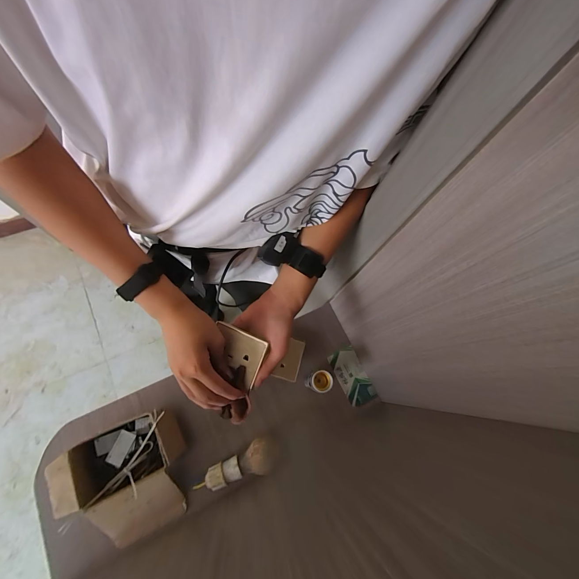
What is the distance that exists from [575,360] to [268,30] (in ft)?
1.09

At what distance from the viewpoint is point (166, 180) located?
313 mm

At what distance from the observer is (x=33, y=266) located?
1.42 metres

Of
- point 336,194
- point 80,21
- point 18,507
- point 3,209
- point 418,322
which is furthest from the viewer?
point 3,209

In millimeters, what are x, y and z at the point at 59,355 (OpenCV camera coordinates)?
(-1063, 304, 1305)

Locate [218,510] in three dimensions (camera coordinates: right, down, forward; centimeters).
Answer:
(-12.4, 38.9, 50.1)

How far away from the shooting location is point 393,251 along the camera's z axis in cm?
37.2

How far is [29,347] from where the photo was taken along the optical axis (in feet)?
4.30

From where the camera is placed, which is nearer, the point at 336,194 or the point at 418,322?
the point at 336,194

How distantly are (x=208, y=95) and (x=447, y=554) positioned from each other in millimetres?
372

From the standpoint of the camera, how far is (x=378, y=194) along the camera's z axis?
368mm

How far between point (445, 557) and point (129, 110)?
40.2cm

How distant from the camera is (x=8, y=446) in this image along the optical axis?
121.5 cm

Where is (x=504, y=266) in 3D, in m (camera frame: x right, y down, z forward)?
(0.184, -0.020, 0.239)

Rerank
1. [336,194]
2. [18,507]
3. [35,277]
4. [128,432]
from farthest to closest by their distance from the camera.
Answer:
[35,277]
[18,507]
[128,432]
[336,194]

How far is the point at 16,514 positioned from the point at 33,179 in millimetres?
1563

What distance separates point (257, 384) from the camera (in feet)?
1.36

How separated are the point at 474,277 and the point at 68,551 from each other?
0.73 metres

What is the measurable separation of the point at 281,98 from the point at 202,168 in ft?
0.37

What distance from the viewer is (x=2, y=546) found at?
112.5 centimetres

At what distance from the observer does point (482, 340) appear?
0.30m

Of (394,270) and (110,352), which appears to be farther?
(110,352)
